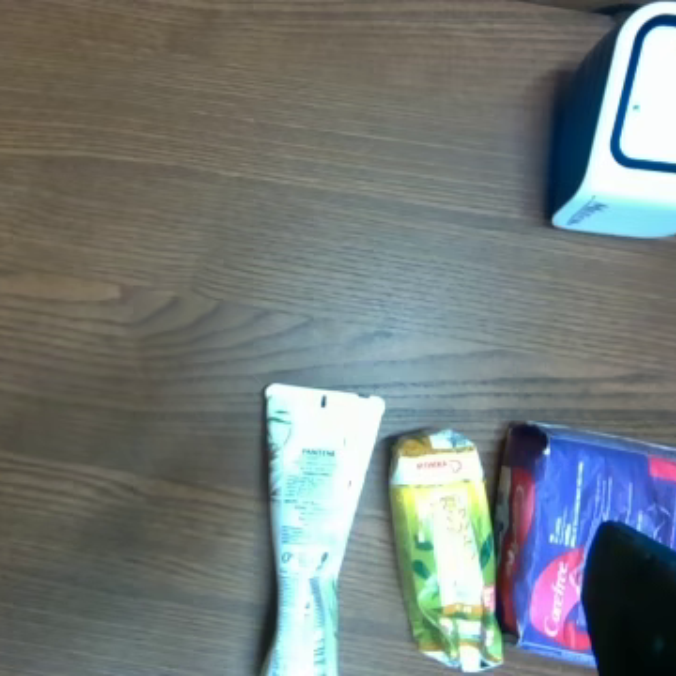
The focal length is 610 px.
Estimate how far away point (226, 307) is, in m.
0.419
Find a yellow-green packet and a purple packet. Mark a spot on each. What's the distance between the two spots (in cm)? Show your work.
Yellow-green packet: pixel (438, 496), depth: about 36.5 cm
Purple packet: pixel (584, 479), depth: about 35.1 cm
Offset across the image: about 8.2 cm
Depth offset = 36.5 - 35.1 = 1.4 cm
Straight-line distance = sqrt(offset across the image^2 + depth offset^2) = sqrt(8.2^2 + 1.4^2) = 8.3 cm
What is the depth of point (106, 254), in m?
0.422
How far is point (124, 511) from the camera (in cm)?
40.6
